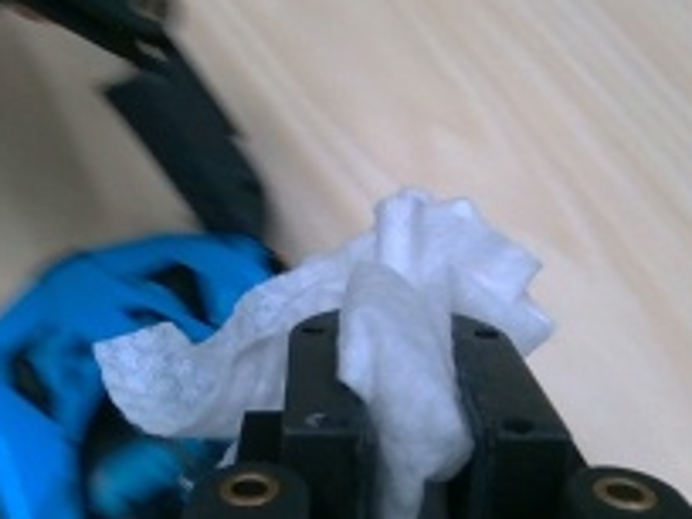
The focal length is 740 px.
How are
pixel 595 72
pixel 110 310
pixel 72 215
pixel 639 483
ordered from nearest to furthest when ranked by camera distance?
1. pixel 639 483
2. pixel 110 310
3. pixel 72 215
4. pixel 595 72

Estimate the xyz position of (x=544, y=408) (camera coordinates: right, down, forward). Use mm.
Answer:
(20, 15, 73)

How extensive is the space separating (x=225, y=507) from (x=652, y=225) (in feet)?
0.475

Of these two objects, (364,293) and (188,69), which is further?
(188,69)

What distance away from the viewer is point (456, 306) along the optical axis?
90 mm

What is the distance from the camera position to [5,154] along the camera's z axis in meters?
0.173

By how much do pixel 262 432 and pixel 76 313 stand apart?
0.067 meters

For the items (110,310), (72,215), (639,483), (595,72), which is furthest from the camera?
(595,72)

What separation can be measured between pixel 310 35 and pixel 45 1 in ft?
0.286

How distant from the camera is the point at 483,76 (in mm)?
199

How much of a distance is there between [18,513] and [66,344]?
1.20 inches

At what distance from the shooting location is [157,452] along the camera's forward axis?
0.375 ft

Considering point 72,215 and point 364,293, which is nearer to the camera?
point 364,293

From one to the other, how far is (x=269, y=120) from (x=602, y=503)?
0.456 ft

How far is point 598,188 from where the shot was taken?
0.597 ft

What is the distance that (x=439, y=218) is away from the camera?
93 mm

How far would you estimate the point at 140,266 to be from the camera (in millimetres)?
137

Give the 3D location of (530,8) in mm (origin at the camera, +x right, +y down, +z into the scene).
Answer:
(52, -70, 214)

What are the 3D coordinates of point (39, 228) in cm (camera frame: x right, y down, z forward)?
(-6.8, -0.7, 16.3)

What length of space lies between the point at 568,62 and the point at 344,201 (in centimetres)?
7.8

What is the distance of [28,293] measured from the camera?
0.135m

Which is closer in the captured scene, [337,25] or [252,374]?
[252,374]

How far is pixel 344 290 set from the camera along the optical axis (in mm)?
88
